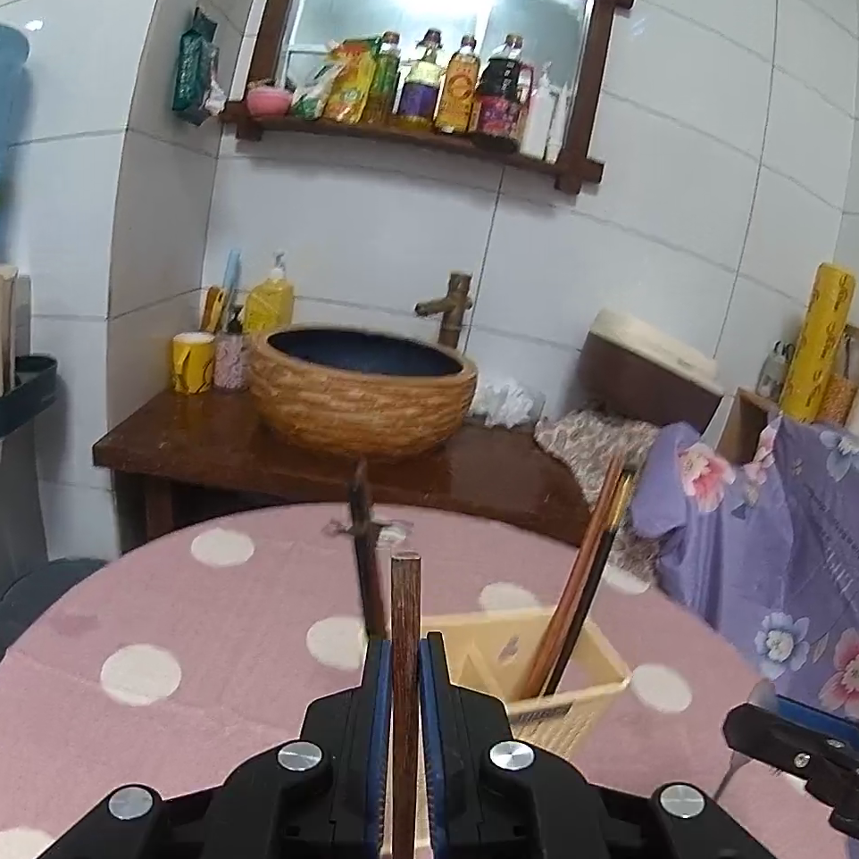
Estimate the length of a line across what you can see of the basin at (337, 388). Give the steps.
True size: about 33.5 cm
Opposite edges: (250, 378), (468, 407)
Apparent size = sqrt((468 - 250)^2 + (407 - 378)^2) = 220 px
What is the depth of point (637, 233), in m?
0.991
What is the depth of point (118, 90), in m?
0.534
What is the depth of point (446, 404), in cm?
79.8
